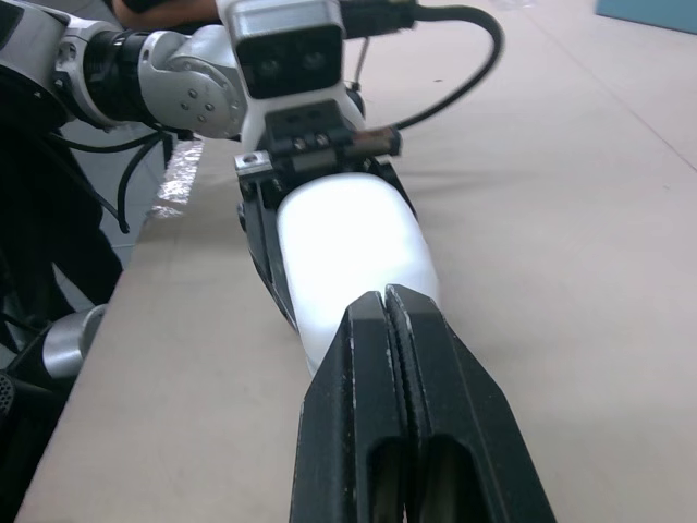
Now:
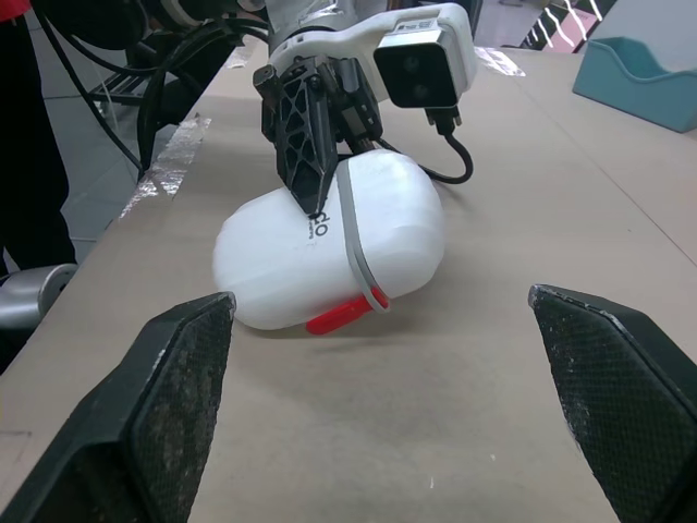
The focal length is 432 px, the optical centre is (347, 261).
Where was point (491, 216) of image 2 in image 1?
[508, 198]
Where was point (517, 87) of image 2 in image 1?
[529, 21]
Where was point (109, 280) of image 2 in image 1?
[125, 342]
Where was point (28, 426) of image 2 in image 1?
[68, 515]
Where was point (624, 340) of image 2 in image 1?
on the gripper
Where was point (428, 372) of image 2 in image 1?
hidden
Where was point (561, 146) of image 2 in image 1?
[584, 90]
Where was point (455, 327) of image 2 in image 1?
[474, 344]
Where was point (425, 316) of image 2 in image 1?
hidden
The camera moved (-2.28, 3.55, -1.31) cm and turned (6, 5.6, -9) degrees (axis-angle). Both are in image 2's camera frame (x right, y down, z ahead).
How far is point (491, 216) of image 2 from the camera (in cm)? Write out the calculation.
In image 1: (508, 198)
Lens distortion: small
With the camera's turn undone = (508, 198) rotated by (-6, -5.6, 9) degrees = (465, 266)
Shift in y = 266 - 216 = 50 px
Pixels from centre = 266 - 261 = 5 px
Depth = (focal length · move down - pixels from centre · move ahead) / shift = (432 · 3.55 - 5 · (-1.31)) / 50 = (1533.6 - (-6.55)) / 50 = 1540.15 / 50 = 30.8 cm
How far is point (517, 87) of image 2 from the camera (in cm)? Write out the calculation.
In image 1: (529, 21)
Lens distortion: small
With the camera's turn undone = (529, 21) rotated by (-6, -5.6, 9) degrees = (503, 110)
Shift in y = 110 - 87 = 23 px
Pixels from centre = 110 - 261 = -151 px
Depth = (focal length · move down - pixels from centre · move ahead) / shift = (432 · 3.55 - (-151) · (-1.31)) / 23 = (1533.6 - 197.81) / 23 = 1335.79 / 23 = 58.1 cm
